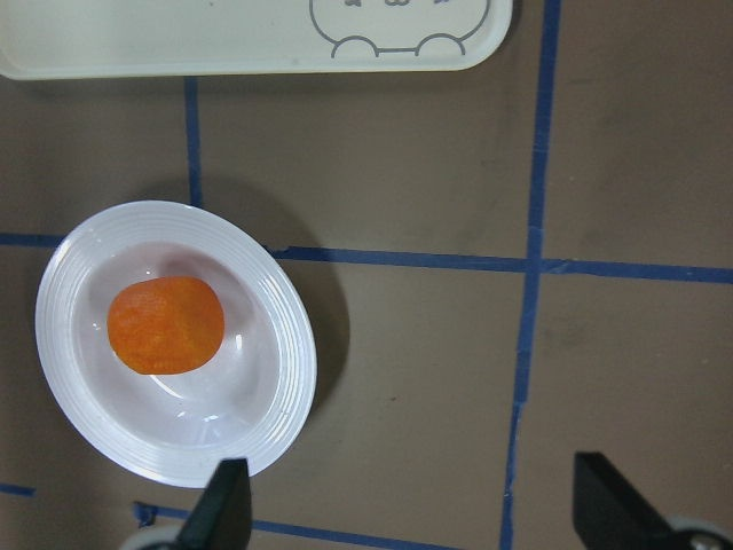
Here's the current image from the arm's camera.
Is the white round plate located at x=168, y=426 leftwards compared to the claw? yes
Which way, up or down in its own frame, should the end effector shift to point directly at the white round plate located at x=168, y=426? It's down in the gripper's frame.
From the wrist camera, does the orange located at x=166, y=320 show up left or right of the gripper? That's left.
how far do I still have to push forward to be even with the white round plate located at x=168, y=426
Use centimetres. Roughly 26.2 centimetres ahead of the tips.
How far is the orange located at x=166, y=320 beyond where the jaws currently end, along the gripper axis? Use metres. It's 0.189 metres.
